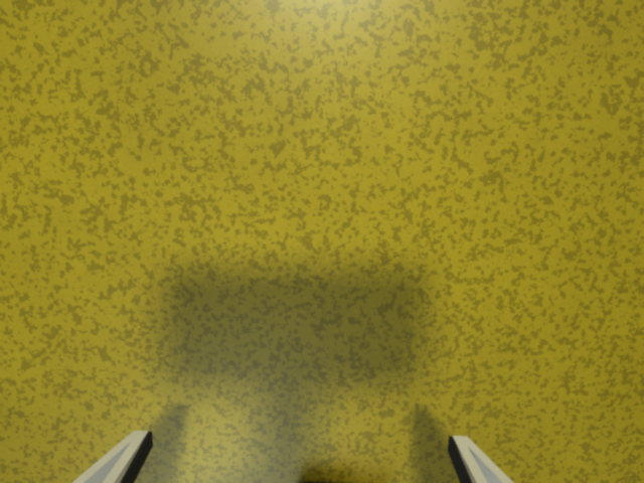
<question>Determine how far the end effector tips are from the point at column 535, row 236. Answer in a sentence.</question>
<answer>Right now, the point at column 535, row 236 is 91 mm from the gripper tips.</answer>
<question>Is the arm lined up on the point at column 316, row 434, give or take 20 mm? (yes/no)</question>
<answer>no</answer>
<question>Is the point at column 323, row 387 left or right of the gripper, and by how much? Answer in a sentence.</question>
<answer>The side offset from the fingertips to the point at column 323, row 387 works out to 6 mm right.</answer>
